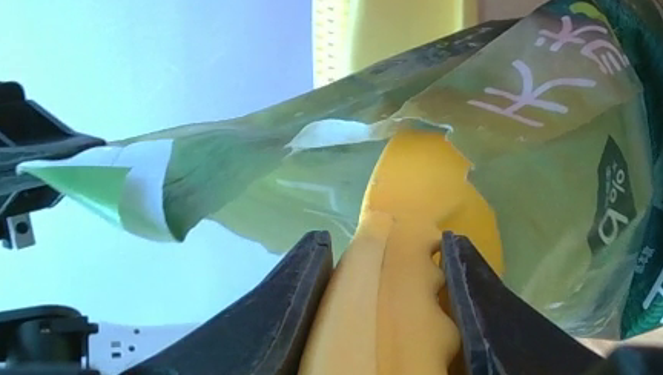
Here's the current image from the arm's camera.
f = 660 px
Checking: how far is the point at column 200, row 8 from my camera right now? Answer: 34.6 in
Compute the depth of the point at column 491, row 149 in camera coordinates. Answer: 7.3 in
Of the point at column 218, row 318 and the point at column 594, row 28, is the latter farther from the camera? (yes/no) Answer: yes
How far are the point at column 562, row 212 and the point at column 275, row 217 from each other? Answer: 3.4 in
